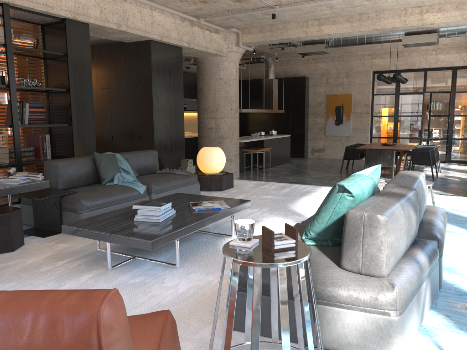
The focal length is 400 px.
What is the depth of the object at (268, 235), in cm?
169.1
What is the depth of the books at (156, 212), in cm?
334.9
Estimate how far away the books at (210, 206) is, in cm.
371.5
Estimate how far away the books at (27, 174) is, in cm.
373.7
